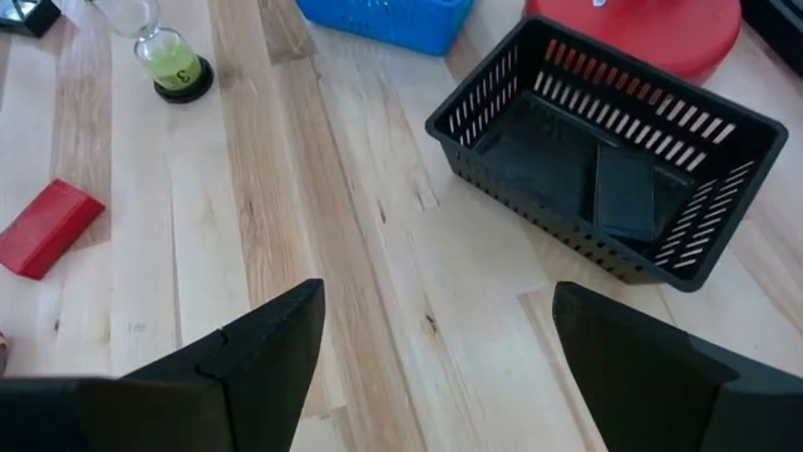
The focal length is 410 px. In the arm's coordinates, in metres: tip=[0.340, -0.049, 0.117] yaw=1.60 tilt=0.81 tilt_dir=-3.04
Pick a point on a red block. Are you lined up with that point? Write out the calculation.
Red block: pixel (59, 214)
Going straight down, the gripper lands at: (438, 363)
Offset right in the picture ≈ -0.245 m
Offset up in the picture ≈ 0.093 m
Picture right, in the arm's axes = (cos(yaw), sin(yaw)) = (cos(1.60), sin(1.60)) = (-0.029, 1.000)
Picture up, in the arm's axes = (-sin(yaw), cos(yaw)) = (-1.000, -0.029)
Move = offset right × picture right + offset up × picture up = -0.245 × (-0.029, 1.000) + 0.093 × (-1.000, -0.029) = (-0.086, -0.248) m
Target = tip + move = (0.340, -0.049) + (-0.086, -0.248) = (0.254, -0.297) m
Length of the move = √((-0.086)² + (-0.248)²) = 0.262 m
Lined up (within 0.02 m)? 0.262 ≥ 0.02, so no
